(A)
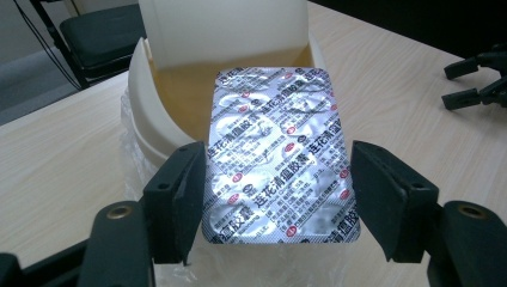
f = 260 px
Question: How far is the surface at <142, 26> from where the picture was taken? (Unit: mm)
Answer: 1032 mm

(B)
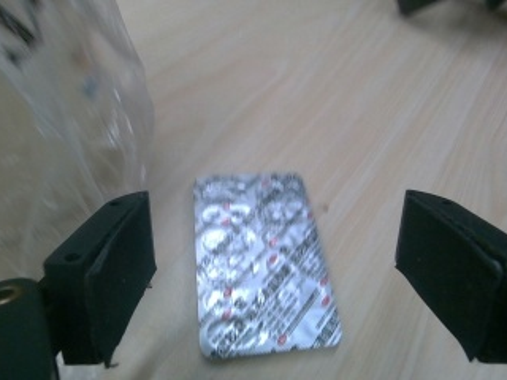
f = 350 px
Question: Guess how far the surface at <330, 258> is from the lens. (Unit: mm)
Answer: 168 mm

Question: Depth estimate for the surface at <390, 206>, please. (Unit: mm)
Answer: 191 mm

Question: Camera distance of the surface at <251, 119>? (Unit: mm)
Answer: 216 mm

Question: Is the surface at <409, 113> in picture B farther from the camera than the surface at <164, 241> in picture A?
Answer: Yes

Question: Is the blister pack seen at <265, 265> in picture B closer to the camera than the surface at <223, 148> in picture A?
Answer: No

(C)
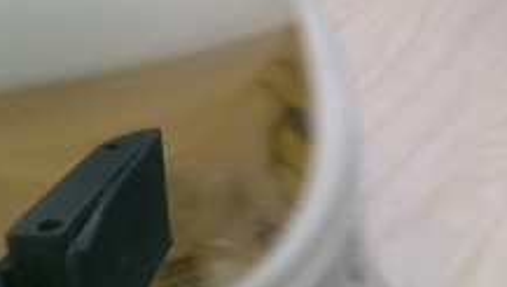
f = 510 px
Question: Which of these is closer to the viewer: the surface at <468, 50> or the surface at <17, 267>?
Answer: The surface at <17, 267>

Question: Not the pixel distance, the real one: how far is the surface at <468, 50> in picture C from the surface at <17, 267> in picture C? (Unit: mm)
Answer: 376 mm

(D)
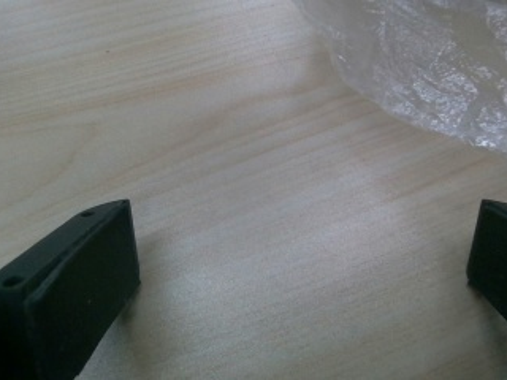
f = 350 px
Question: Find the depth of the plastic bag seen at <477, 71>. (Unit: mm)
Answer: 130 mm

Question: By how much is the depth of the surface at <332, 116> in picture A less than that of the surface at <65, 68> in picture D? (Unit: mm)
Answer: 24 mm

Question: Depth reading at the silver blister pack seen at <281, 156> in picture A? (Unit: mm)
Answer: 101 mm

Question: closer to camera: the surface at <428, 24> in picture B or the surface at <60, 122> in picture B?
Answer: The surface at <60, 122> in picture B

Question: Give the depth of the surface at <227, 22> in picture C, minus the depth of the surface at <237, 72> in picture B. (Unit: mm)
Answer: -136 mm

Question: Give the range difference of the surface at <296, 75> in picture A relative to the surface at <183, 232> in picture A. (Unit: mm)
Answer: 61 mm

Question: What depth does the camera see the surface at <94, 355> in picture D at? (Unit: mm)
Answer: 92 mm

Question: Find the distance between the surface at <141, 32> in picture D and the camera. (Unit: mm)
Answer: 148 mm

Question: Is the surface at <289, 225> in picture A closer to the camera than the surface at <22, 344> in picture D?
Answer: No

